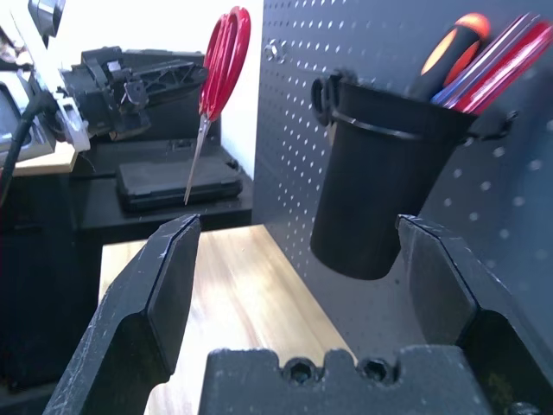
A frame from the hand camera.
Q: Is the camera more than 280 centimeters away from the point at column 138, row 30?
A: No.
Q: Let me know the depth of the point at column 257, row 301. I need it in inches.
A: Depth: 19.2 inches.
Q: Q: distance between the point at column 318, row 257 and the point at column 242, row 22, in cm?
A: They're about 18.6 centimeters apart.
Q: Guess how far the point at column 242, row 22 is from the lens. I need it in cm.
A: I'd say 26.1 centimeters.
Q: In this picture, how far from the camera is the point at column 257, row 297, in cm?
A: It's about 49.2 centimeters away.
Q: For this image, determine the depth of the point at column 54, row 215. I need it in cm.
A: The depth is 65.8 centimeters.
